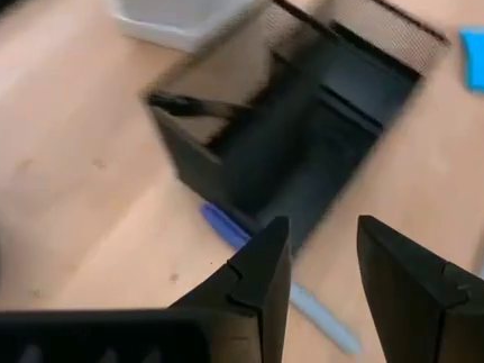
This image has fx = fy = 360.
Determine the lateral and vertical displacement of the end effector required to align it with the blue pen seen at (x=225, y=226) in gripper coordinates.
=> left by 5.3 cm, down by 6.8 cm
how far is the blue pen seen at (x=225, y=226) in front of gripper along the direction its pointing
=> 12.1 cm
